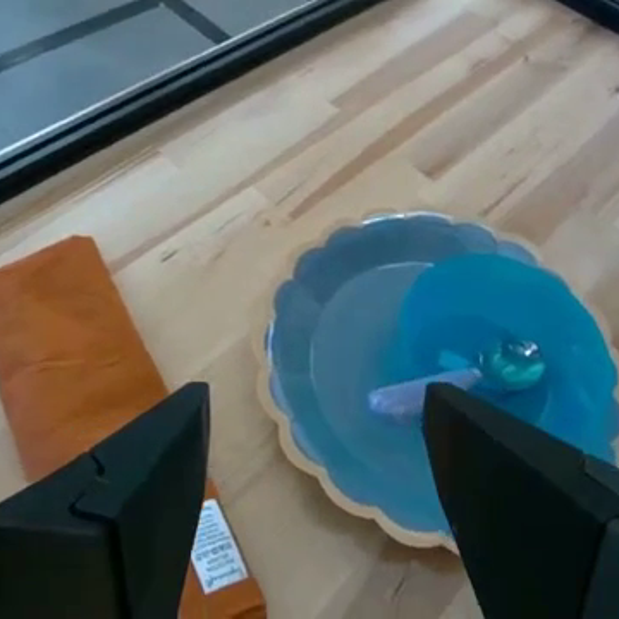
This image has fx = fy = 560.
Prompt: Would the gripper still be short of the folded orange napkin located at (59,351) after advancing 12 cm in the direction it points?
a: No
b: Yes
Response: b: Yes

Prompt: Would the gripper still be short of the plate located at (300,449) after advancing 29 cm in the direction it points?
a: No
b: Yes
Response: a: No

Prompt: For the tool to point directly at the plate located at (300,449), does it move up or down in the camera picture?
a: up
b: down
Response: b: down

Prompt: Sideways move to line up with the folded orange napkin located at (59,351), please.
a: 12.8 cm to the right
b: 12.8 cm to the left
Response: b: 12.8 cm to the left

